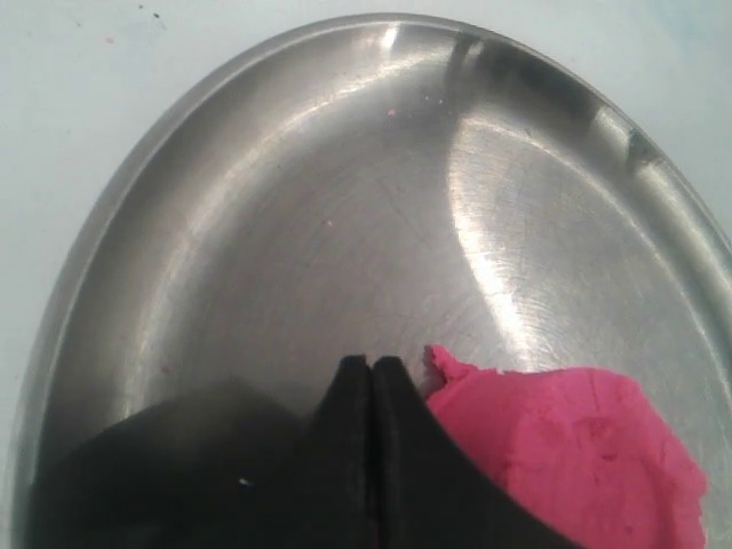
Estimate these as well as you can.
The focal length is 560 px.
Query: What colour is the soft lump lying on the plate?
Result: Bright pink
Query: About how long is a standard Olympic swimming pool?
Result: A standard Olympic swimming pool is 50 metres long.
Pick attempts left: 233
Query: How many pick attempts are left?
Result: There are 233 pick attempts left.
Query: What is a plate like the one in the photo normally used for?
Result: Serving or holding food
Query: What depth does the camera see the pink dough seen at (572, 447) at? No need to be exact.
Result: Roughly 12 cm.
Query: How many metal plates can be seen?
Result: One
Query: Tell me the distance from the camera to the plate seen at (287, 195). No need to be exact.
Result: Roughly 14 cm.
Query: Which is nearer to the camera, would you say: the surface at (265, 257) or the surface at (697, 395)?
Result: The surface at (265, 257).
